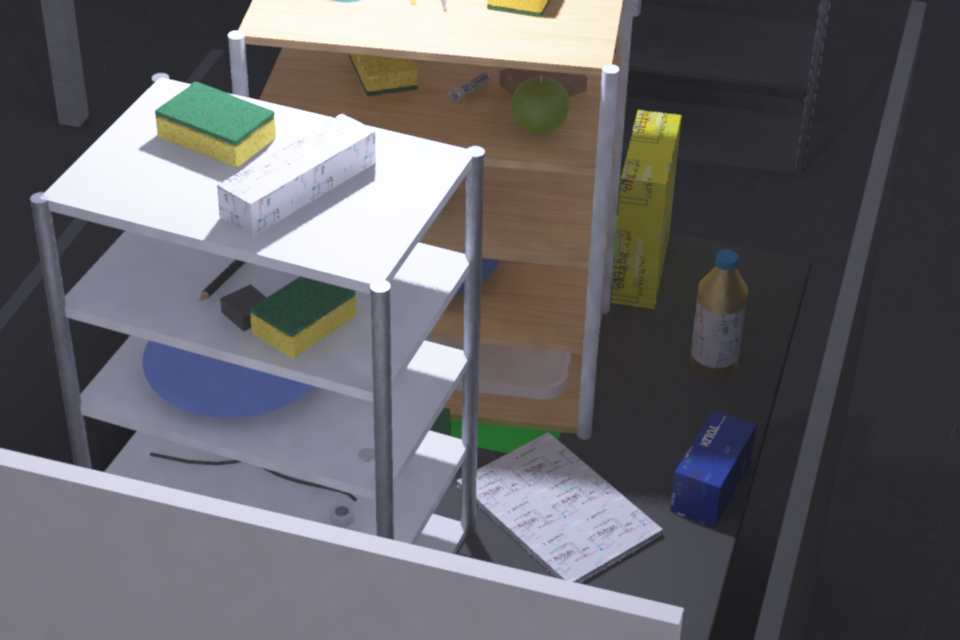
- Can you tell how far the spot at pixel column 466, row 140 is from the camera?
- 7.4 feet.
- In terms of depth, which comes first from the camera: the spot at pixel column 719, row 466 or the sponge located at column 215, row 124?
- The sponge located at column 215, row 124 is nearer.
- Say the depth of the box located at column 296, row 174.
- I'd say 6.1 feet.
- what is distance of the book located at column 561, row 510 to the camera
- Estimated at 7.7 feet.
- Depth reading at the spot at pixel column 490, row 567?
- Close to 5.4 feet.
